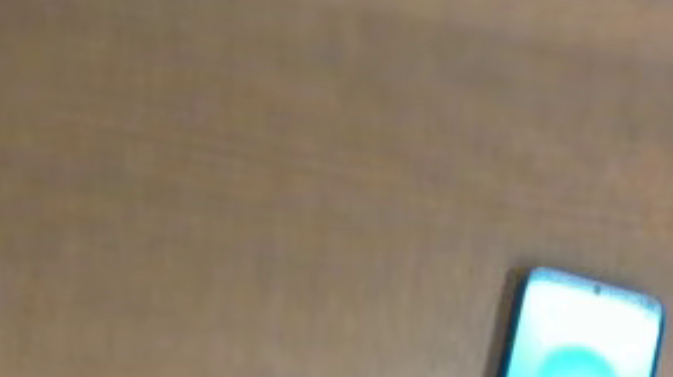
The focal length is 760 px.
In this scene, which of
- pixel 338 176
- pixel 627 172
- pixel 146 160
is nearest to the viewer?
pixel 146 160

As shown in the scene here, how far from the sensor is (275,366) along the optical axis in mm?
359

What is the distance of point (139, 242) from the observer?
1.145 feet

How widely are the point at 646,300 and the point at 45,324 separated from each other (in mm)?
301

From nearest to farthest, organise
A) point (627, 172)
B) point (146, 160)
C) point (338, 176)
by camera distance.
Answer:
point (146, 160), point (338, 176), point (627, 172)

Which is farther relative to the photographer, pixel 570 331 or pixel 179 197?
pixel 570 331

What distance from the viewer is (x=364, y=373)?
37.2 centimetres

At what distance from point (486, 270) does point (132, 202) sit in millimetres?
179

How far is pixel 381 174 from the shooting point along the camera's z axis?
38.9cm

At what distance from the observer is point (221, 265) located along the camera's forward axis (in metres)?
0.36

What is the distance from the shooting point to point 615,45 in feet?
1.44

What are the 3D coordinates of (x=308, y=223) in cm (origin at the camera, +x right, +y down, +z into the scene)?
(-1.5, 1.7, 37.5)

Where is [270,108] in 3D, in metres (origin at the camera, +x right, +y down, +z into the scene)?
(-0.033, -0.039, 0.378)

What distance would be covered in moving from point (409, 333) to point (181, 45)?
0.588 ft

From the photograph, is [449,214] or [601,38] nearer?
[449,214]

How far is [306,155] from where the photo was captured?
1.245 ft

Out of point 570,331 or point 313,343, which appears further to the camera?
point 570,331

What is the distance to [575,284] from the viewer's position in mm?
408

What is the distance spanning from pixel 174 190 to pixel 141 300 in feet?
0.18

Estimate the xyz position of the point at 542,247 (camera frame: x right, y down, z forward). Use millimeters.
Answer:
(101, 30, 409)

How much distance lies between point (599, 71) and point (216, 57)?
20.2 centimetres

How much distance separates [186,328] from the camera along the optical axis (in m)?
0.35

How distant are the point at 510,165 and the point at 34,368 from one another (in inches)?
10.07
